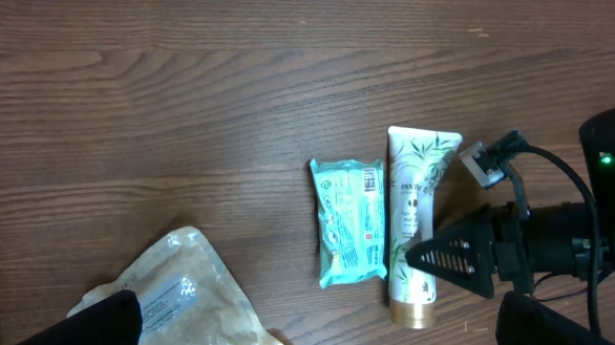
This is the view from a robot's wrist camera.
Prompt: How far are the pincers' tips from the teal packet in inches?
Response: The teal packet lies roughly 10.2 in from the fingertips.

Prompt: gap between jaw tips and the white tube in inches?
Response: From the fingertips, the distance to the white tube comes to 10.6 in.

